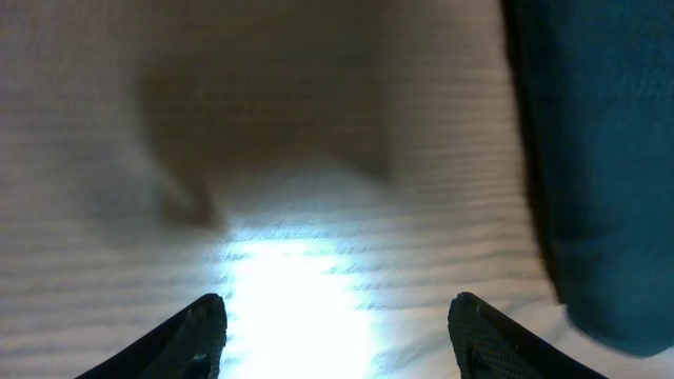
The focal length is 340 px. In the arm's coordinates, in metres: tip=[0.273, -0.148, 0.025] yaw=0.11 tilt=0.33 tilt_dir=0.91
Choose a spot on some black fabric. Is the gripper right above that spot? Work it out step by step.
Black fabric: at (595, 54)
Going straight down, the gripper lands at: (314, 257)
Gap right in the image ≈ 0.102 m
Gap up in the image ≈ 0.076 m
Image right, in the arm's axes = (cos(yaw), sin(yaw)) = (cos(0.11), sin(0.11)) = (0.994, 0.110)
Image up, in the arm's axes = (-sin(yaw), cos(yaw)) = (-0.110, 0.994)
Move = gap right · image right + gap up · image up = 0.102 · (0.994, 0.110) + 0.076 · (-0.110, 0.994) = (0.093, 0.087) m
New position = tip + move = (0.273, -0.148) + (0.093, 0.087) = (0.366, -0.061) m
Length of the move = √(0.093² + 0.087²) = 0.127 m
Lined up (within 0.02 m)? 0.127 ≥ 0.02, so no
